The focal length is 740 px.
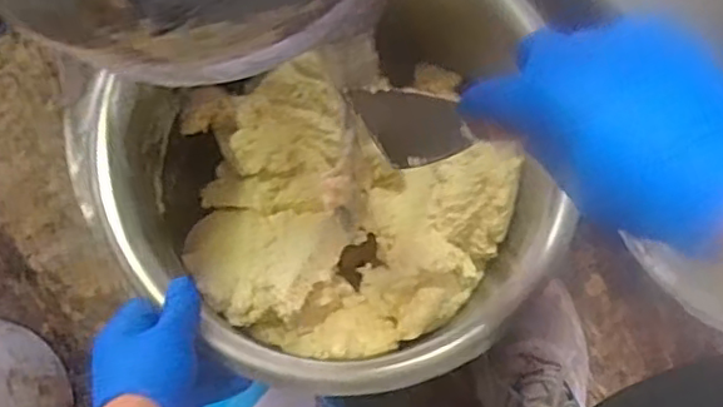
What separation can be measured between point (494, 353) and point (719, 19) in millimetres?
385

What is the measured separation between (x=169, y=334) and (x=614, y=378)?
0.492 m

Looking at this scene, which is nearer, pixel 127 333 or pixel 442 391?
pixel 127 333

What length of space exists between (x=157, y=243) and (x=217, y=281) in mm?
64

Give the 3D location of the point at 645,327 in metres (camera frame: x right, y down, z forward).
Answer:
(0.298, 0.130, 0.764)

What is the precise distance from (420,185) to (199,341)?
0.937 feet

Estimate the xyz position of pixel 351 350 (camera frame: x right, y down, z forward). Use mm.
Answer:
(-8, 121, 607)

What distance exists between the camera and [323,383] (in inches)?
20.57

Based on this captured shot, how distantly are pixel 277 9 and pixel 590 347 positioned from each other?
627mm

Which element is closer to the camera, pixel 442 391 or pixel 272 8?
pixel 272 8

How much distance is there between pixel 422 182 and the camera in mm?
693

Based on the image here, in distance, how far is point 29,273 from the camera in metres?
0.829

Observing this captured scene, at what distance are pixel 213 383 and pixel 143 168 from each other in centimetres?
20.7

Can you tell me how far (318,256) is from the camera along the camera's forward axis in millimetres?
613

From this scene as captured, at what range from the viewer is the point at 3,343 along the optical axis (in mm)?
708

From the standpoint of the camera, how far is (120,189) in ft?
1.737

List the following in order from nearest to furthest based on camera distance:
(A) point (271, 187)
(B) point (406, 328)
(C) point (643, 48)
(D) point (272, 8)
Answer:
(D) point (272, 8), (C) point (643, 48), (B) point (406, 328), (A) point (271, 187)

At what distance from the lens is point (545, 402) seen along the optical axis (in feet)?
2.163

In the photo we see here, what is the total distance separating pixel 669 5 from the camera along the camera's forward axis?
27.03 inches

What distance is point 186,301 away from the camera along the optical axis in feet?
1.604

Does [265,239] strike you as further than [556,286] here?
No

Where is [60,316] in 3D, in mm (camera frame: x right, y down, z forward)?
(-332, 125, 825)

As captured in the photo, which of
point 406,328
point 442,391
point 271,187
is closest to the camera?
point 406,328
